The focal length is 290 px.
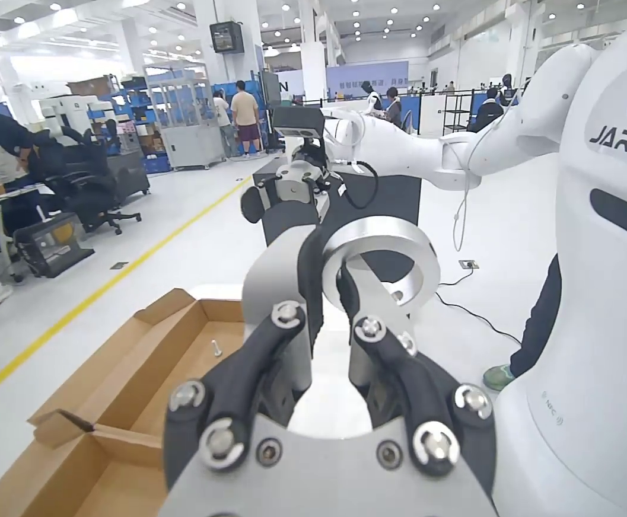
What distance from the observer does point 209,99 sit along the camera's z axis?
5.435m

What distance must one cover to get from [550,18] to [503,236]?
6207mm

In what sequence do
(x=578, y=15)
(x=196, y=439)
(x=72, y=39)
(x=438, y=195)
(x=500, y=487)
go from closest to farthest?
(x=196, y=439)
(x=500, y=487)
(x=438, y=195)
(x=578, y=15)
(x=72, y=39)

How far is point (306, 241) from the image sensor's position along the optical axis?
118mm

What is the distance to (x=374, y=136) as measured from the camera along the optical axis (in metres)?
0.526

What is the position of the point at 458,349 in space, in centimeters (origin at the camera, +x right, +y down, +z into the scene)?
(74.9, 47.1, 141.4)

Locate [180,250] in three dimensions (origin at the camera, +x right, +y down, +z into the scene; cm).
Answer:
(-131.2, -7.9, 283.4)

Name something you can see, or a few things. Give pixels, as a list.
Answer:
- silver metal ring [381, 271]

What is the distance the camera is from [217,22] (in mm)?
4722

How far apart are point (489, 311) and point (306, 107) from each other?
5.660 feet

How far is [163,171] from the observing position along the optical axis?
240.04 inches

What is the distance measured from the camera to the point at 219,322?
70.7cm

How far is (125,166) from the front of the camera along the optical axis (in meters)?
4.028

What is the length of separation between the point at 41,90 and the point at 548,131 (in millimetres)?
7510

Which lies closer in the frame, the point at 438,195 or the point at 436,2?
the point at 438,195

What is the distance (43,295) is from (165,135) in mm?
4447

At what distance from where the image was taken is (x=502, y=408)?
1.232 ft

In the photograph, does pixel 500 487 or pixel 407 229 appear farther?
pixel 500 487
